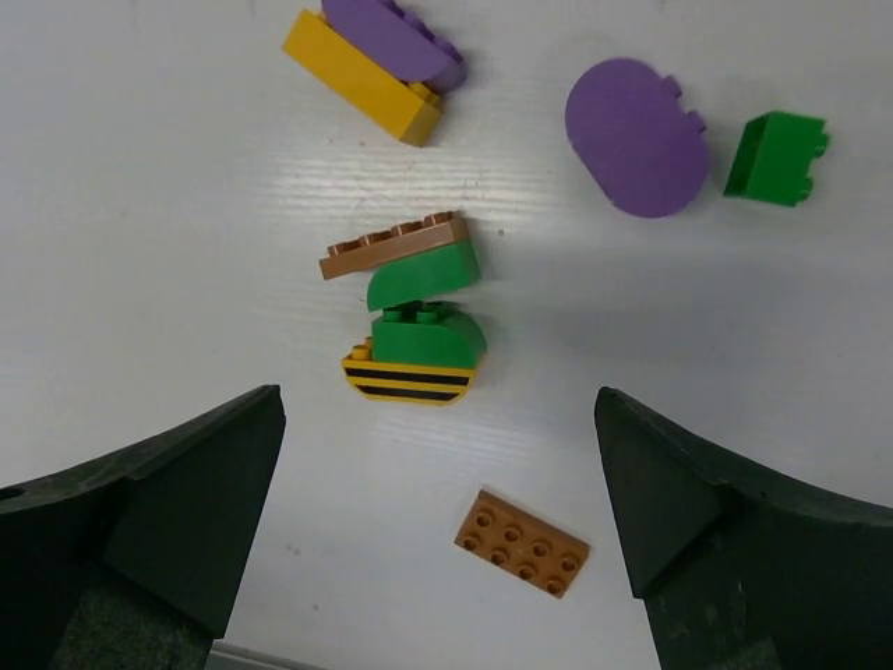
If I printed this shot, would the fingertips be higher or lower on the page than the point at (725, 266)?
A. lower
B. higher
A.
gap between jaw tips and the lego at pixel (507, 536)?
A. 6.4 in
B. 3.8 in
A.
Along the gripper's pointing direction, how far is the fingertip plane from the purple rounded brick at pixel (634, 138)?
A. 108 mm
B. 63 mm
A.
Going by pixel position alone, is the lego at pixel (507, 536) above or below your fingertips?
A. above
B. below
B.
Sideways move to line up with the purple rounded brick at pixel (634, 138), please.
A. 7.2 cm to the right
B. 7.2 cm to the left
A.
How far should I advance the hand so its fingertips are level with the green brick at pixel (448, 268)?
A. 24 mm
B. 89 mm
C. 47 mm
B.
